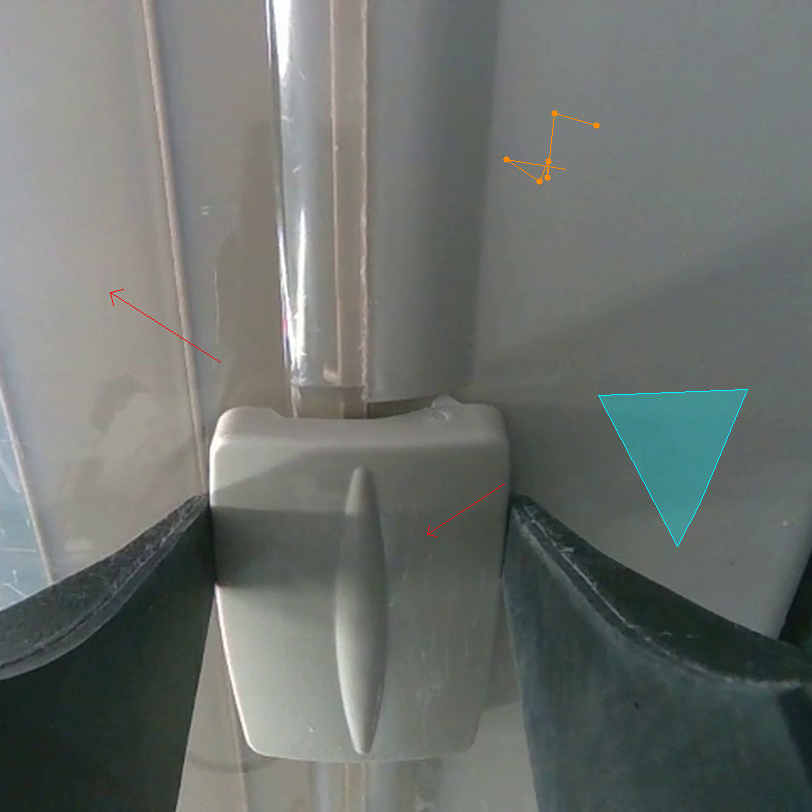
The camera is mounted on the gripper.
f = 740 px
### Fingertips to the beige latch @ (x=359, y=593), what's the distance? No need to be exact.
The distance separating the beige latch @ (x=359, y=593) from the fingertips is 20 millimeters.

